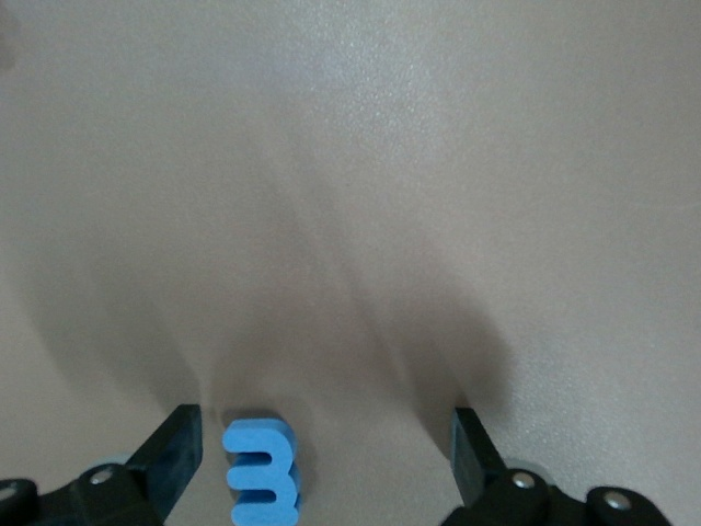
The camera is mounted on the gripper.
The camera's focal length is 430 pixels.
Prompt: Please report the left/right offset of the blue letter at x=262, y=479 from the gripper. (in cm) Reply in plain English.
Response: The lateral shift required before the jaws line up with the blue letter at x=262, y=479 is 2.1 centimetres to the left.

